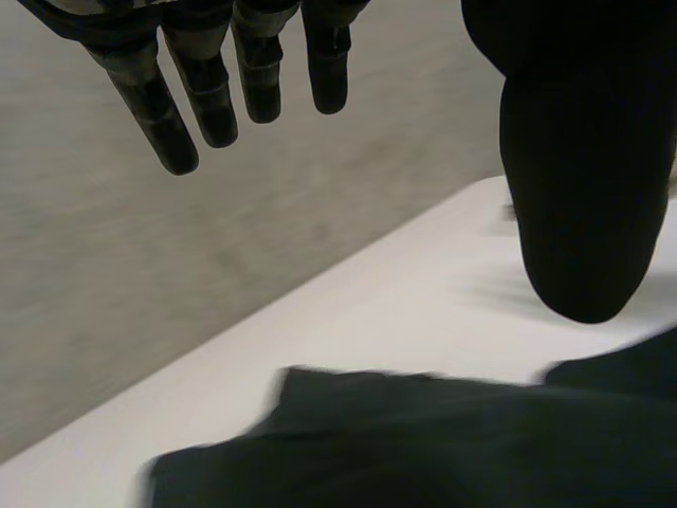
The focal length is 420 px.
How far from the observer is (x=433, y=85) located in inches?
34.80

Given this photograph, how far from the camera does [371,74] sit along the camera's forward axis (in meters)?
0.803

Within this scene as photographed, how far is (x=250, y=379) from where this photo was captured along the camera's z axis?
498mm

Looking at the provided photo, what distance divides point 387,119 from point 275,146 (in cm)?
25.3

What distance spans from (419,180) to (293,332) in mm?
474

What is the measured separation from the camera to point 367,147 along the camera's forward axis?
2.659 feet

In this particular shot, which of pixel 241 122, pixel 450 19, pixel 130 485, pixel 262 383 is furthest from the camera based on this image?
pixel 450 19

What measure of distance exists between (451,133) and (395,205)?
0.739 ft

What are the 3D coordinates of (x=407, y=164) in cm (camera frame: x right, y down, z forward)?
(14.2, -19.4, 86.5)

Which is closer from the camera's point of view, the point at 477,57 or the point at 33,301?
the point at 33,301

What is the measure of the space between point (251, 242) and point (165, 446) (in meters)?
0.352

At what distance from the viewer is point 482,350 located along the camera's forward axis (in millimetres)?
376

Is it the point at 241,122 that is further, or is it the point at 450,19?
the point at 450,19

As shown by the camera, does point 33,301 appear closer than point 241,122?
Yes

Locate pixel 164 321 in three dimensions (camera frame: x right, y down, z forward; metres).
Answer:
(-0.271, 0.099, 0.641)

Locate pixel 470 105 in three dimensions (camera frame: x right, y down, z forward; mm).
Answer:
(299, -348, 946)

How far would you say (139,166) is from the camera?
607 millimetres

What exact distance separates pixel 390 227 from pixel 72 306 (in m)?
0.569

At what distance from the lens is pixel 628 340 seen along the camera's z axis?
0.322 meters

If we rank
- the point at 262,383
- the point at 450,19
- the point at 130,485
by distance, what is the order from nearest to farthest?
the point at 130,485 < the point at 262,383 < the point at 450,19

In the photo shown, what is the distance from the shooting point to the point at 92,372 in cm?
59.5

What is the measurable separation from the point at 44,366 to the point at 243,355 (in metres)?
0.273

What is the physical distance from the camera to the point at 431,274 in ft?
1.874
